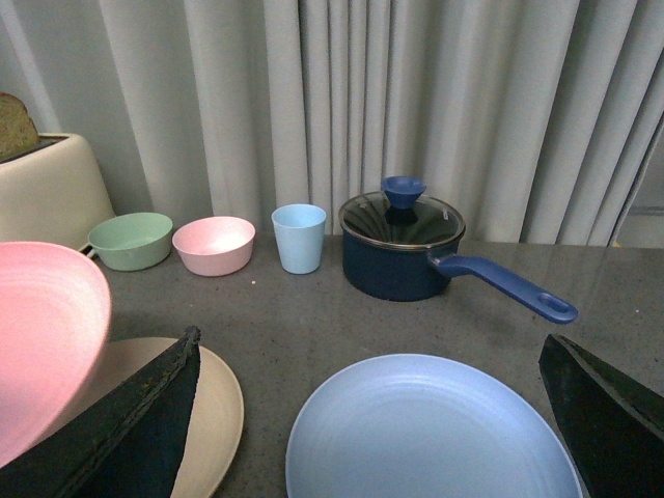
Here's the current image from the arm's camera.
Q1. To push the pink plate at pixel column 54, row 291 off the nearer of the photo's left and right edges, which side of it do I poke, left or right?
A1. right

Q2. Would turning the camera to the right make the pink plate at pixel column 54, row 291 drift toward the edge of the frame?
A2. yes

